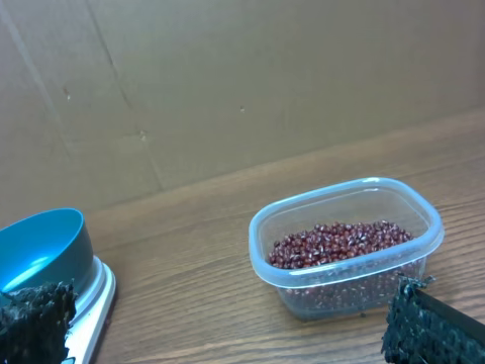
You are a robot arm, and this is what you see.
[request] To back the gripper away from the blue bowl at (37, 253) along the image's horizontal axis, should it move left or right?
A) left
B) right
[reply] B
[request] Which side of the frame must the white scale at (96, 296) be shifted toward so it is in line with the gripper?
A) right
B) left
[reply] A
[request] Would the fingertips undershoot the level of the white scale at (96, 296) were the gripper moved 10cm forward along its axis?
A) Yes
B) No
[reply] A
